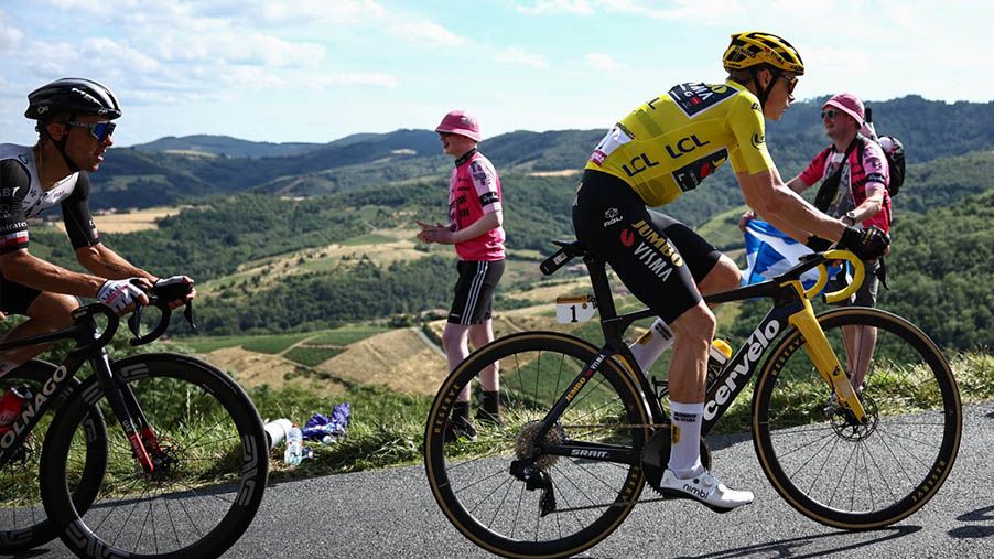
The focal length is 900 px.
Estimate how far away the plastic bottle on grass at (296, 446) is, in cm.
541.4
